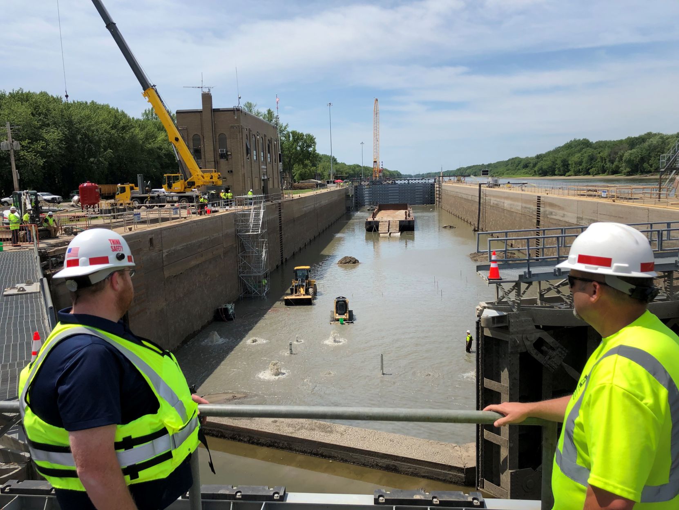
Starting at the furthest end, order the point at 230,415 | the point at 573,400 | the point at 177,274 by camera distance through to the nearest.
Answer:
1. the point at 177,274
2. the point at 230,415
3. the point at 573,400

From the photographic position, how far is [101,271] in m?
1.87

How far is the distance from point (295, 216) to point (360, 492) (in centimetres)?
3133

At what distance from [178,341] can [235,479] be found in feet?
26.7

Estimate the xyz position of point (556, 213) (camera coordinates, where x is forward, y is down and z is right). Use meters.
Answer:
(29.45, -2.45, 12.89)

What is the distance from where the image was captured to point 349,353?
15.8 metres

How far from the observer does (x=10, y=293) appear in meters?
10.9

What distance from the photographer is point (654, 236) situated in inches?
830

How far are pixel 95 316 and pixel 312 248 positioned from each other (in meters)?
40.2

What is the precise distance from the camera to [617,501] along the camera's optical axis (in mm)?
1463

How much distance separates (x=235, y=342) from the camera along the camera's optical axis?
56.1 ft

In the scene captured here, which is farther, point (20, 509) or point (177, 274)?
point (177, 274)

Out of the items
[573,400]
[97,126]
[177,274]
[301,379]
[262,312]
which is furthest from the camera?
[97,126]

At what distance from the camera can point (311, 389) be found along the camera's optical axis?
43.1 feet

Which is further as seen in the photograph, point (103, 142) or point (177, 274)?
point (103, 142)

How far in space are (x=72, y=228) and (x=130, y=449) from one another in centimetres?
1850

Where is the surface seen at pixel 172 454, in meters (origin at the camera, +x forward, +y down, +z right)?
(1.84, 0.74, -0.62)

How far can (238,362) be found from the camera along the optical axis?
50.1ft

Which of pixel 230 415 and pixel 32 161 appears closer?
pixel 230 415

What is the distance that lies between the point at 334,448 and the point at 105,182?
52.0 meters

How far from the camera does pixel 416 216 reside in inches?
2689

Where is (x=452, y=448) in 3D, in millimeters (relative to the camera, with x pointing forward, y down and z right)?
(9375, 3659, 2127)

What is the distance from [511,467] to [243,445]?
5.35 meters
